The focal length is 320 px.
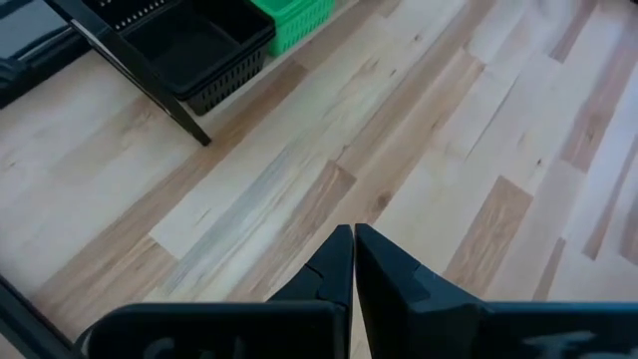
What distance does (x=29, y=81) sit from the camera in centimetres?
36.3

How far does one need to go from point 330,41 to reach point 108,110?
0.950 feet

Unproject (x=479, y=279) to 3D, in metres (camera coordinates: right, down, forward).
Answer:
(0.167, 0.102, 0.340)

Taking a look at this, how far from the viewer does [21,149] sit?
343mm

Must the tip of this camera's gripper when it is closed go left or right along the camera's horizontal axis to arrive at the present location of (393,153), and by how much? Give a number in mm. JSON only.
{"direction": "right", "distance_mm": 75}

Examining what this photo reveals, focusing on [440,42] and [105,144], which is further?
[440,42]

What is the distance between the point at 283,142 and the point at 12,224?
28.2 centimetres

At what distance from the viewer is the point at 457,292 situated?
0.062 m

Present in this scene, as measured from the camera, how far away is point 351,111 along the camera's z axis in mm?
402

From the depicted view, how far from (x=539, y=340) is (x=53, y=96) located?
486mm

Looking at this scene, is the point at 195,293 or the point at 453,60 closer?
the point at 195,293

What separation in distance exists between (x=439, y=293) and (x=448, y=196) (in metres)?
0.333

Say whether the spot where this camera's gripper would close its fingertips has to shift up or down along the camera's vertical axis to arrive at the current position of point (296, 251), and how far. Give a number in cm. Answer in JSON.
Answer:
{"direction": "down", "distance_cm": 5.2}

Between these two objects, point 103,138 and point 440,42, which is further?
point 440,42

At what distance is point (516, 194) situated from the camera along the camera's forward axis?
1.250ft

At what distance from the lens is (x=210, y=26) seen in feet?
1.215

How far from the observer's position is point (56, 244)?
12.30 inches

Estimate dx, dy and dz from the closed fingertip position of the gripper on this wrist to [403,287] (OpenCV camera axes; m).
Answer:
(0.006, 0.002, -0.046)

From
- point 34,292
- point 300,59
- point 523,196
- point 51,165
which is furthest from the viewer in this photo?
point 300,59

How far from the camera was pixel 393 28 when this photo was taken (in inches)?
18.17

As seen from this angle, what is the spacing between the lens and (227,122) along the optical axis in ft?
1.245

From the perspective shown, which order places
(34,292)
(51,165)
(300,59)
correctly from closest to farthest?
(34,292)
(51,165)
(300,59)

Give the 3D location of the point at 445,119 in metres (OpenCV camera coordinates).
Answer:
(0.157, -0.082, 0.411)

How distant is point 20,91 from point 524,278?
59.6 cm

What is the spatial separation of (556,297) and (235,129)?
39.9 cm

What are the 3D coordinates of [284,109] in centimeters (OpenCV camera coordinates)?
(-4.6, -9.0, 39.3)

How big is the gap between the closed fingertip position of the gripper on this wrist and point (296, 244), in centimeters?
23.3
